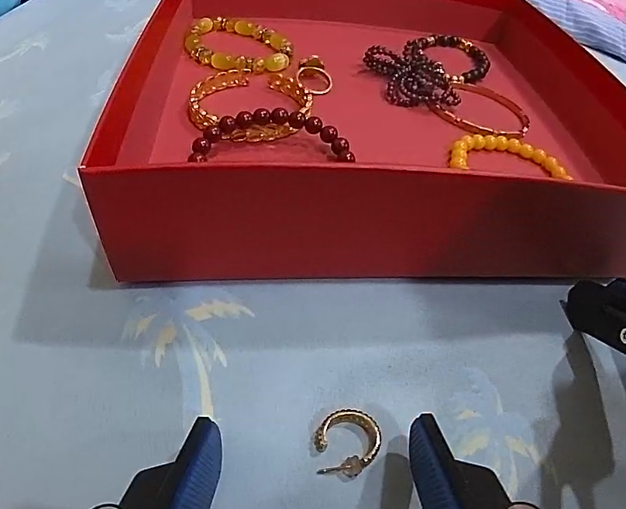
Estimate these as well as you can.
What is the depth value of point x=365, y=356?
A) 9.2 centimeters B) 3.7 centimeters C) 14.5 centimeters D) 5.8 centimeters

C

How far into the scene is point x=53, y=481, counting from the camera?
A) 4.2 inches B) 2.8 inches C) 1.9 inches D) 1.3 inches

A

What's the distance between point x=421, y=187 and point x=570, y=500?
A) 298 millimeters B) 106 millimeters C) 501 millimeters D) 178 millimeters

B

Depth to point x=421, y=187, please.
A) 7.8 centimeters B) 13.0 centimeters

B

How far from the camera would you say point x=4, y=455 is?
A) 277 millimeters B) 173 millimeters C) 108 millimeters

C

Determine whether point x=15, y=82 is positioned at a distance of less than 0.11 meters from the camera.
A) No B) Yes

A

